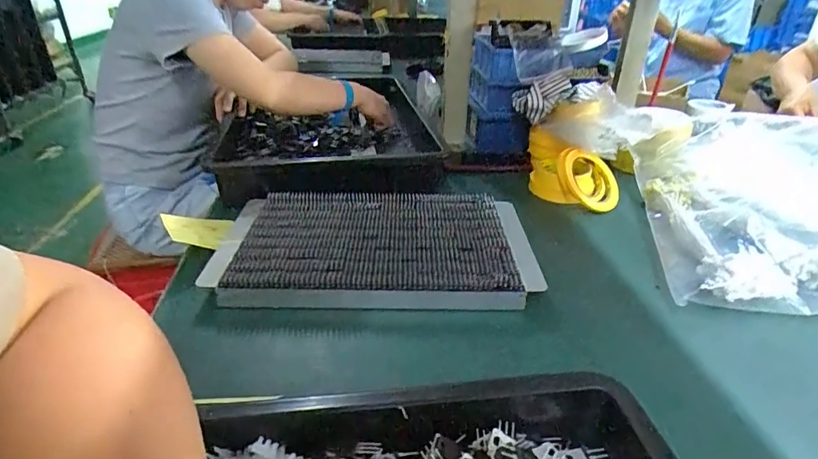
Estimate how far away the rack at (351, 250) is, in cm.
59.0
